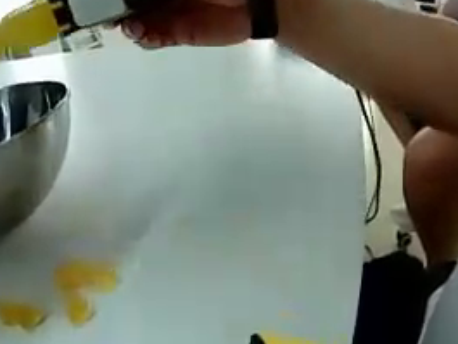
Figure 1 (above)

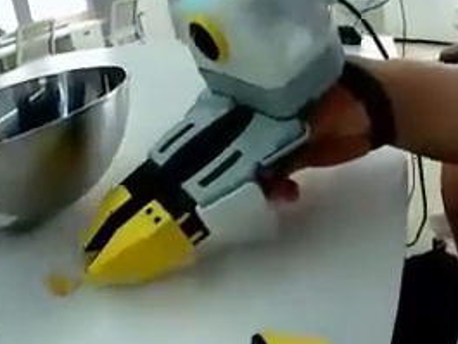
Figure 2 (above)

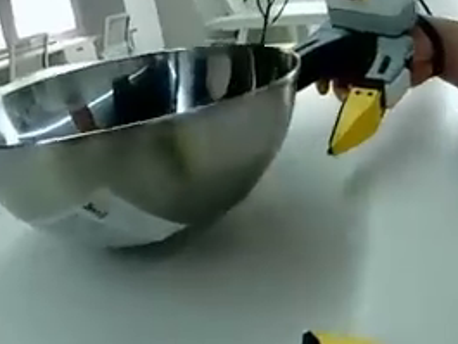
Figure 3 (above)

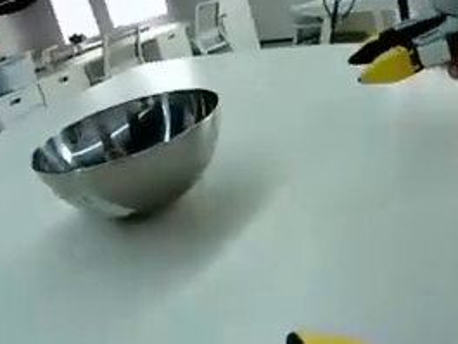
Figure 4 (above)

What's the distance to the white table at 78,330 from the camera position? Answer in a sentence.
Along the camera's viewing axis, the white table at 78,330 is 232 millimeters out.
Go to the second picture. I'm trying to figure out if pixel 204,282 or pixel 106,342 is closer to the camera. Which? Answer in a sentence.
Between pixel 204,282 and pixel 106,342, the one that comes first in depth is pixel 106,342.
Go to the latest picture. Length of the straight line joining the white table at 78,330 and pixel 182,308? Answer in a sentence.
The actual distance between the white table at 78,330 and pixel 182,308 is close to 78 millimeters.
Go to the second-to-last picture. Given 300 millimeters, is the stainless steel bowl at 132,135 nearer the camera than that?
Yes
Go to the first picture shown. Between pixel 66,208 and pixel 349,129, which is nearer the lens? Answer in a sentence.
Of pixel 349,129 and pixel 66,208, the one in front from the camera's view is pixel 66,208.
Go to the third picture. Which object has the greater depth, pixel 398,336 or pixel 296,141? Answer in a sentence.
Of pixel 398,336 and pixel 296,141, the one farther from the camera is pixel 296,141.
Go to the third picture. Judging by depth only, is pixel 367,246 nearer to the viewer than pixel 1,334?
No
